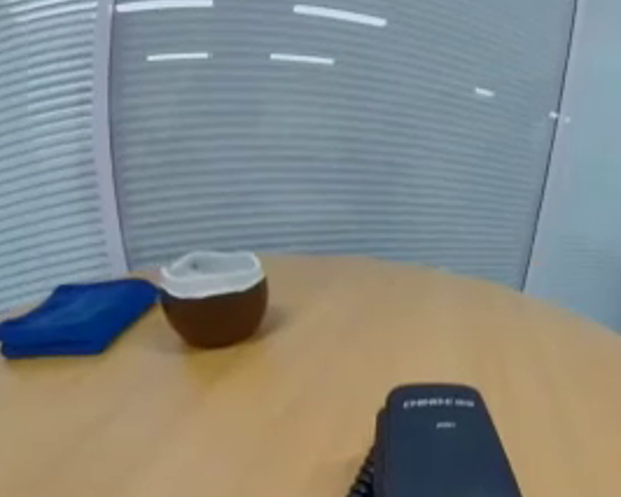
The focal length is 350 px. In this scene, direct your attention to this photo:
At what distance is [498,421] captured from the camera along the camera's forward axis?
19.0cm

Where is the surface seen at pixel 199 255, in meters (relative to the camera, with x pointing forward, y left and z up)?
(0.377, 0.110, -0.004)

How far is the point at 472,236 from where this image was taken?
35.36 inches

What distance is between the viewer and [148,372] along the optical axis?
11.63 inches

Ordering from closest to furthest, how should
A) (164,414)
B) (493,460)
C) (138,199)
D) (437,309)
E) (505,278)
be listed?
(493,460) < (164,414) < (437,309) < (138,199) < (505,278)

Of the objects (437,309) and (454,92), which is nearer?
(437,309)

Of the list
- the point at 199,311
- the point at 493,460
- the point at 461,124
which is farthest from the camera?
the point at 461,124

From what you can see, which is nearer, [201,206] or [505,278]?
[201,206]

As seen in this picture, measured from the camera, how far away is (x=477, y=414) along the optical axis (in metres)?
0.104

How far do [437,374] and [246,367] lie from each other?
15.7 cm

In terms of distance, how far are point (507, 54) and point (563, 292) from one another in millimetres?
779

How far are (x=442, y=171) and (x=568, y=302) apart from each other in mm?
711

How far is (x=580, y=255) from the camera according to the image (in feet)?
3.261

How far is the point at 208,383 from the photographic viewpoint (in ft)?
0.884

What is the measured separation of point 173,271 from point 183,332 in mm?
56

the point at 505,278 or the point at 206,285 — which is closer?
the point at 206,285

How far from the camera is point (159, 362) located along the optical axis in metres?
0.308

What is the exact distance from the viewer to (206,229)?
77.0cm

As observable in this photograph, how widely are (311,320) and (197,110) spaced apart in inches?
20.83

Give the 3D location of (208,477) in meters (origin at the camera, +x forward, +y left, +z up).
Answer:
(0.175, 0.065, -0.119)

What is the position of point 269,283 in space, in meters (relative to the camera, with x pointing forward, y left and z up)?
(0.499, 0.055, -0.045)

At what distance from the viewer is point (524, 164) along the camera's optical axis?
0.878 meters

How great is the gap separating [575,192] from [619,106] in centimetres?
34.4
